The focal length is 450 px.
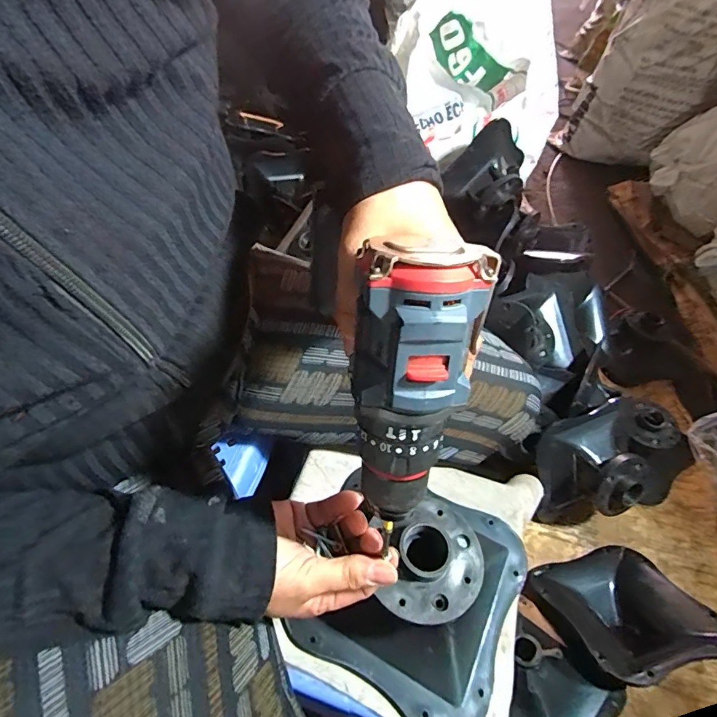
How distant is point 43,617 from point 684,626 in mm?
758

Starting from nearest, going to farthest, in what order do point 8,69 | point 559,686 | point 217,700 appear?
point 8,69, point 217,700, point 559,686

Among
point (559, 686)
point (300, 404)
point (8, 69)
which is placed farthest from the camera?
point (559, 686)

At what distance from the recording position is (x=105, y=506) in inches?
11.35

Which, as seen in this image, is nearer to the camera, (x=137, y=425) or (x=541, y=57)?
(x=137, y=425)

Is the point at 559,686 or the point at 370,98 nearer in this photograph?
the point at 370,98

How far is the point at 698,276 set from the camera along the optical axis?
1.14 meters

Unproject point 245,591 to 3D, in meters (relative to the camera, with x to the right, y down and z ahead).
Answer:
(-0.069, 0.141, 0.277)

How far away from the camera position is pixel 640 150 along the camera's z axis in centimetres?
141.8

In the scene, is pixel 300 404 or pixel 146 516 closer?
pixel 146 516

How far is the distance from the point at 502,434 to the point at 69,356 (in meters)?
0.41

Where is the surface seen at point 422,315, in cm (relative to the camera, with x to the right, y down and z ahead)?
(2.7, -1.8, 19.2)

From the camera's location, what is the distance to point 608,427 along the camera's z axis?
671 millimetres

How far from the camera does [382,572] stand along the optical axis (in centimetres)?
29.8

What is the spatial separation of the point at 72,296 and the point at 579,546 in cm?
78.9

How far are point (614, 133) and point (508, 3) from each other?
0.86 metres

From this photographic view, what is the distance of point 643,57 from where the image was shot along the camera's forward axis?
1.26 meters

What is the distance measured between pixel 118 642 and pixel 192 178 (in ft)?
0.87

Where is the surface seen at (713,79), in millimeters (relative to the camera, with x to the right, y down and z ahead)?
(985, -776, 1247)

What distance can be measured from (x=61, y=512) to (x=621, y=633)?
0.70 meters

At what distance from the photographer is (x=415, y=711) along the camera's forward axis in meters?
0.36

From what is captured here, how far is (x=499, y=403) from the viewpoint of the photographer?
45.6cm

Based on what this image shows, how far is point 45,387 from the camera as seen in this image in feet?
0.59
